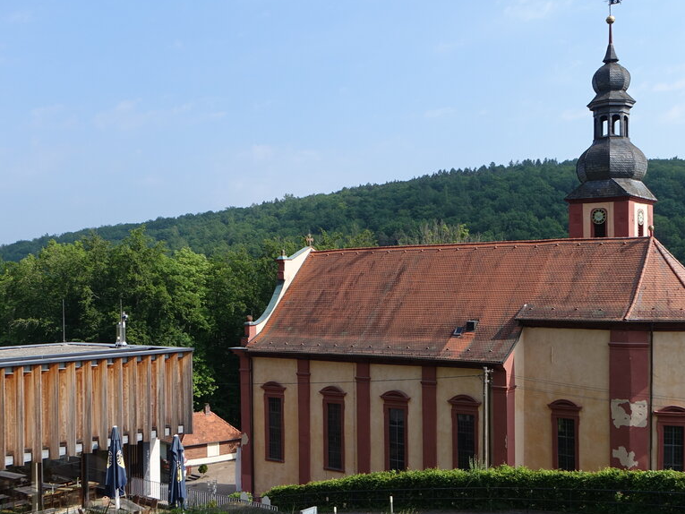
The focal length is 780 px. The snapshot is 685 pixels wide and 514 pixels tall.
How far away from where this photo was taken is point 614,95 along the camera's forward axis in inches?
1454

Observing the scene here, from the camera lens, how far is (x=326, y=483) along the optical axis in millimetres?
24801

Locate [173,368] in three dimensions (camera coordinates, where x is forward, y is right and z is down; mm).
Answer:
(24442, -5162, 3434)

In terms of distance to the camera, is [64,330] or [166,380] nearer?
[166,380]

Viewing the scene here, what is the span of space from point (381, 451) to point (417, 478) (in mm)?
5913

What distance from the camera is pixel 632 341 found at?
23.9 m

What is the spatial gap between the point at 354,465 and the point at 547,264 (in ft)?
34.0

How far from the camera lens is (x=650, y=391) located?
23.6 metres

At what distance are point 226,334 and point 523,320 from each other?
2858cm

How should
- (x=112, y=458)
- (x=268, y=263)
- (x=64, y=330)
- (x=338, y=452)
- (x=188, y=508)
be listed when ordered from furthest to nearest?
(x=268, y=263) > (x=64, y=330) > (x=338, y=452) > (x=112, y=458) > (x=188, y=508)

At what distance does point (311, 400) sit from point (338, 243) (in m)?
30.4

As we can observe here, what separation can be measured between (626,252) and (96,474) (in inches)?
721

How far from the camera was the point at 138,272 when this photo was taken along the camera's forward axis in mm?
48944

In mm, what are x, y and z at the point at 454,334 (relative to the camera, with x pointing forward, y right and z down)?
(27514, 3977, 2754)

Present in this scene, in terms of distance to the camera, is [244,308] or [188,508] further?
[244,308]

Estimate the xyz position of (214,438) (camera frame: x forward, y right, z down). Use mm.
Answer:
(40543, -6528, 9313)

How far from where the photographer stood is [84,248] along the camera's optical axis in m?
55.1

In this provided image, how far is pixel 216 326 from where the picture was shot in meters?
51.2

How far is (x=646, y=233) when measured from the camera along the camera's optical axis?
3739cm

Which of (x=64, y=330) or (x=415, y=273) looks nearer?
(x=415, y=273)

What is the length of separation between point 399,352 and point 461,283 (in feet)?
11.8

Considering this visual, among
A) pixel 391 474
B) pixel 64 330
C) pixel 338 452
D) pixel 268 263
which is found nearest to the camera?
pixel 391 474

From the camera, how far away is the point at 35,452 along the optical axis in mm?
20367
